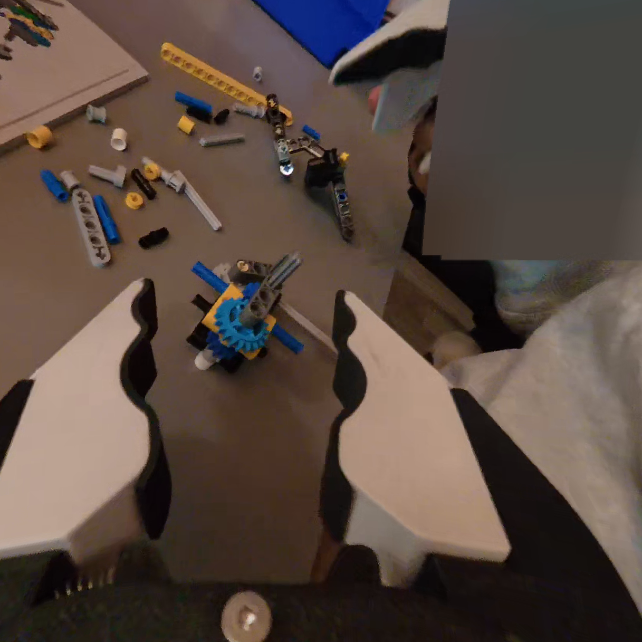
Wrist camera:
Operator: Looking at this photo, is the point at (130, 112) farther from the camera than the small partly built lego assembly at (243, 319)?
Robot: yes
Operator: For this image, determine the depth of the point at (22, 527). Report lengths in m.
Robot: 0.056 metres
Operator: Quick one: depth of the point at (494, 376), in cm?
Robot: 26.5 centimetres
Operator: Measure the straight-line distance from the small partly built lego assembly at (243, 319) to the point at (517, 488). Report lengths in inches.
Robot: 3.8 inches
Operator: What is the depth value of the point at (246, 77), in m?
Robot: 0.324 metres
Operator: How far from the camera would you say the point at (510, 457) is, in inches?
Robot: 3.2 inches
